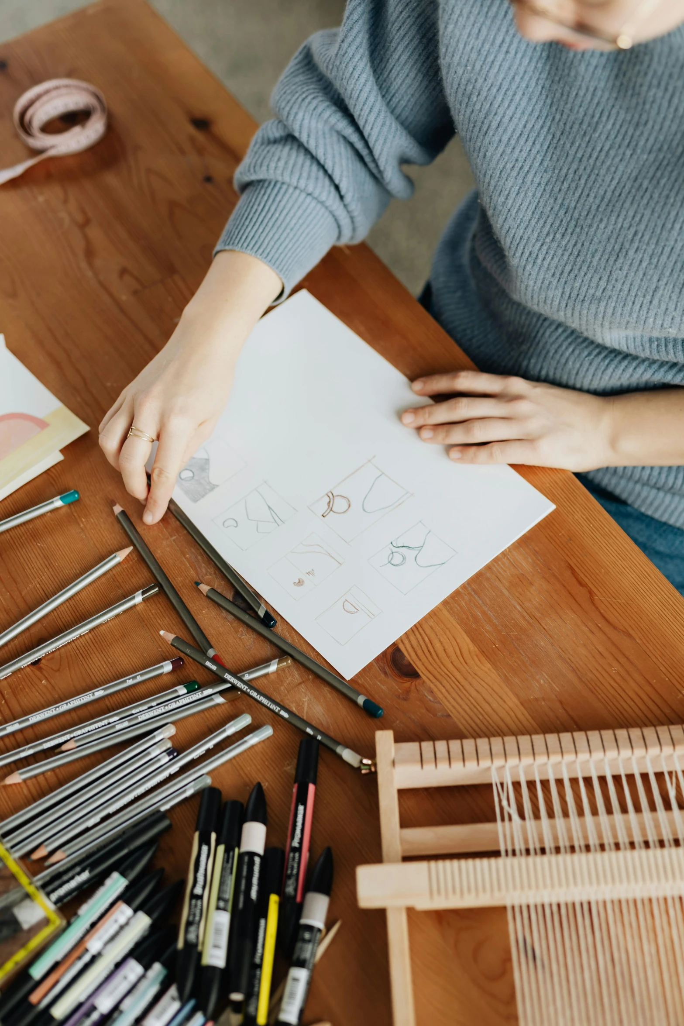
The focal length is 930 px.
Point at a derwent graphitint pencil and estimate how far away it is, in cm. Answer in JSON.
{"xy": [169, 790], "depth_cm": 63.1}
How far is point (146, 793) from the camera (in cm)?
63.9
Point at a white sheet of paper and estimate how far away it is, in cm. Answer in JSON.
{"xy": [342, 488], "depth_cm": 74.3}
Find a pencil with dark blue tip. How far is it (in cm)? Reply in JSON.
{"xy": [293, 651], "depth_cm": 67.9}
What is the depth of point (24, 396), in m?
0.794
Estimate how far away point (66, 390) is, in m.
0.801
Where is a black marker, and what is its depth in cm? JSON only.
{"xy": [246, 895], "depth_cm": 58.7}
